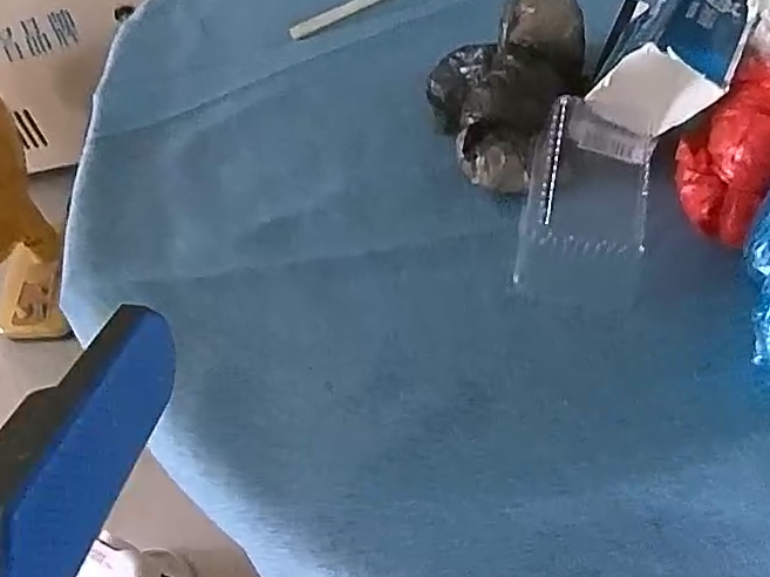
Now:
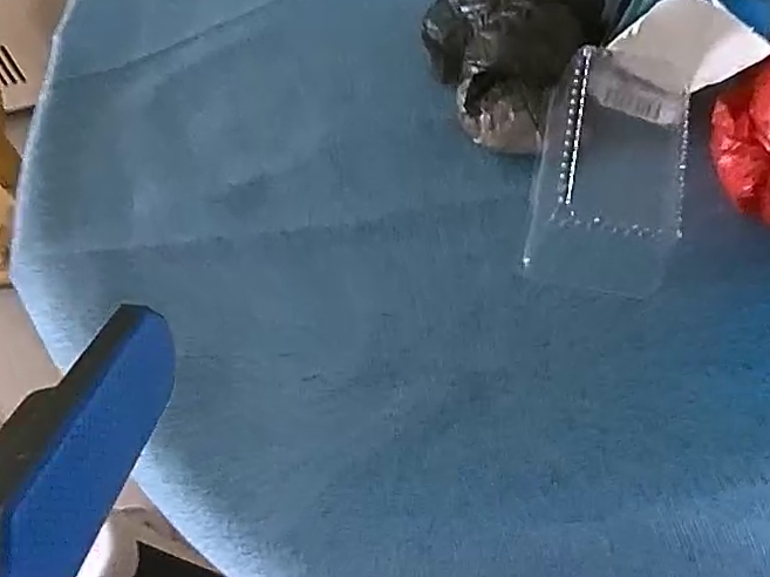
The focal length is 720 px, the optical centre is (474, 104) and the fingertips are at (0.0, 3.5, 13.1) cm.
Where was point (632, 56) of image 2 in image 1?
[605, 105]
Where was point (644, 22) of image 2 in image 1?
[613, 75]
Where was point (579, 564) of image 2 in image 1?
[563, 532]
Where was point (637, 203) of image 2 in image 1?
[613, 230]
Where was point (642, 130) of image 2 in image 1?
[618, 168]
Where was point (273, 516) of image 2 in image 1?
[299, 503]
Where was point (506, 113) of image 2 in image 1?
[498, 156]
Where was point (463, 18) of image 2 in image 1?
[461, 77]
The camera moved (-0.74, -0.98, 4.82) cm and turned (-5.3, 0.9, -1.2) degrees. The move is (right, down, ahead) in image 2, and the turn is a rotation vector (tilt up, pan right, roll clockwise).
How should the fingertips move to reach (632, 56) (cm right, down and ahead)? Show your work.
Match in image 1: (605, 105)
Lens distortion: small
With the camera's turn undone = (605, 105) rotated by (5.3, -0.9, 1.2) degrees = (594, 41)
Shift in x = 594 - 632 = -38 px
Pixels from centre = 594 - 474 = 120 px
Depth = (focal length · move right - pixels from centre · move ahead) / shift = (720 · (-0.74) - 120 · 4.82) / (-38) = (-532.8 - 578.4) / (-38) = -1111.2 / (-38) = 29.2 cm
Right of the camera = (x - centre x) · depth / focal length = (632 - 474) · 29.2 / 720 = 6.4 cm
Down from the camera = (y - centre y) · depth / focal length = (56 - 104) · 29.2 / 720 = -1.9 cm
From the fingertips = (right, down, depth) - fingertips = (6.4, -1.9, 29.2) - (0.0, 3.5, 13.1) = (6.4, -5.4, 16.1) cm
Between the fingers? no
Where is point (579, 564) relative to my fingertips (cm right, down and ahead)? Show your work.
Match in image 1: (563, 532)
Lens distortion: too large to triangulate
Depth by eye ≈ 18.8 cm
Right of the camera ≈ 3.3 cm
Down from the camera ≈ 14.2 cm
From the fingertips = (right, down, depth) - fingertips = (3.3, 14.2, 18.8) - (0.0, 3.5, 13.1) = (3.3, 10.7, 5.7) cm
Between the fingers? no
